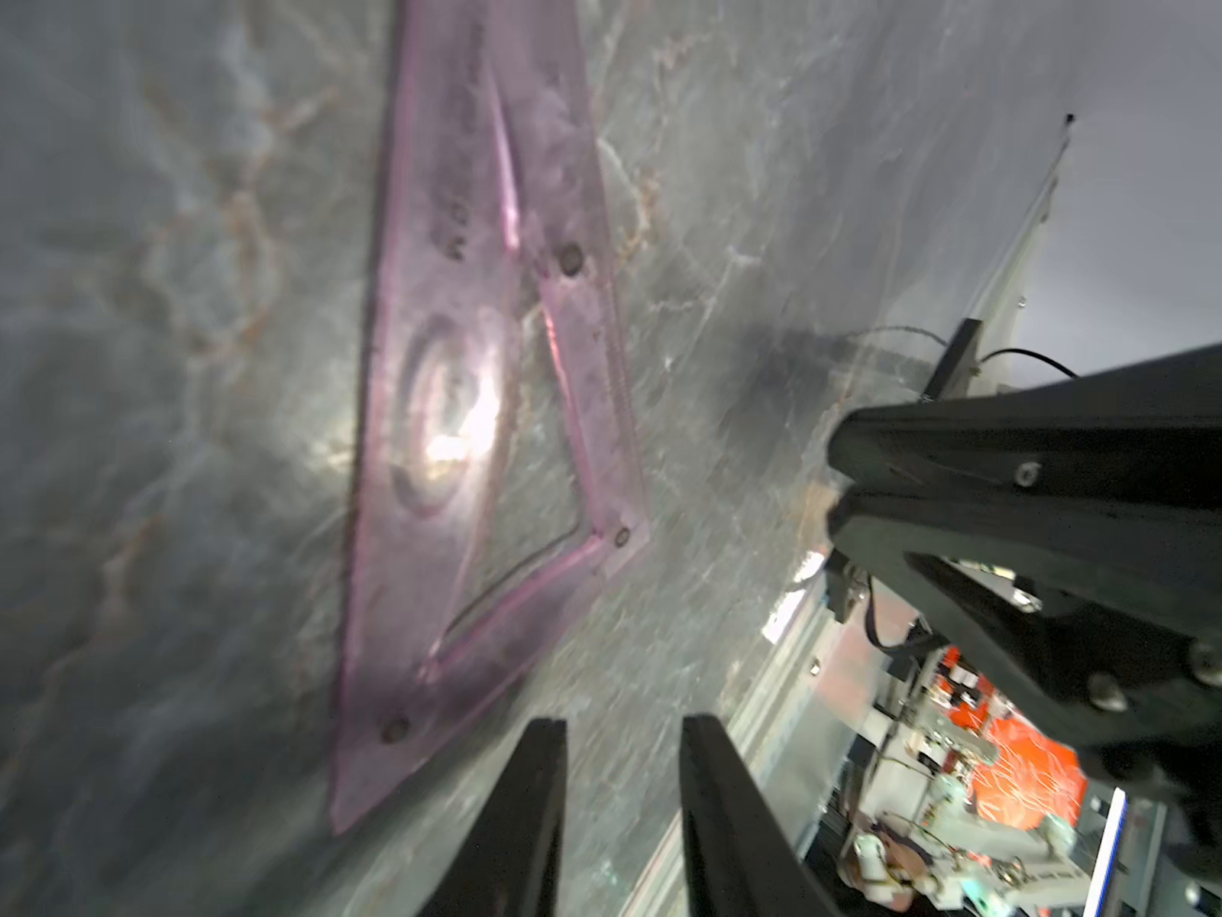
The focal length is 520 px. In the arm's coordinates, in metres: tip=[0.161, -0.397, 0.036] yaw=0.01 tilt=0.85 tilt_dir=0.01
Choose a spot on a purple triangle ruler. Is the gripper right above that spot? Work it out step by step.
Purple triangle ruler: at (494, 202)
Where the gripper would land: (551, 690)
Gap right in the image ≈ -0.004 m
Gap up in the image ≈ 0.086 m
Image right, in the arm's axes = (cos(yaw), sin(yaw)) = (cos(0.01), sin(0.01)) = (1.000, 0.010)
Image up, in the arm's axes = (-sin(yaw), cos(yaw)) = (-0.010, 1.000)
Move = gap right * image right + gap up * image up = -0.004 * (1.000, 0.010) + 0.086 * (-0.010, 1.000) = (-0.005, 0.086) m
Target = tip + move = (0.161, -0.397) + (-0.005, 0.086) = (0.156, -0.311) m
Distance to move = sqrt((-0.005)^2 + 0.086^2) = 0.086 m
Lined up (within 0.02 m)? 0.086 >= 0.02, so no
